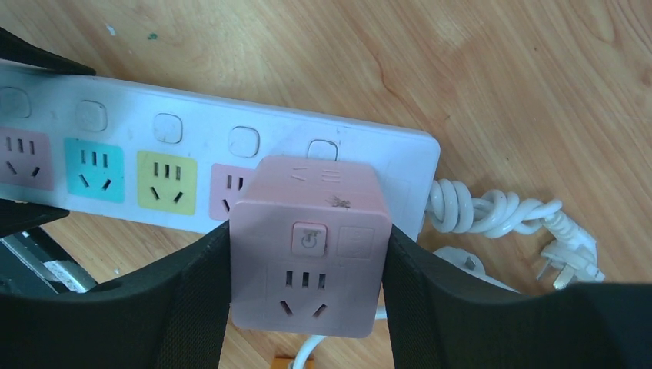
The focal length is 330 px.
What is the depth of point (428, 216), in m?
0.20
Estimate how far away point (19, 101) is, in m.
0.17
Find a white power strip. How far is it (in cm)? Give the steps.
Position in the image: (123, 150)
Opposite edges: (199, 231), (221, 98)
Apparent size = √((221 - 199)² + (231 - 98)²) = 135 px
Real size ≈ 7.5 cm
Depth = focal length · real size / apparent size = 330 · 7.5 / 135 = 18.3 cm
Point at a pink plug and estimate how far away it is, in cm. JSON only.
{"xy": [311, 222], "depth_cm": 12.1}
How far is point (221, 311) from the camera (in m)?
0.12
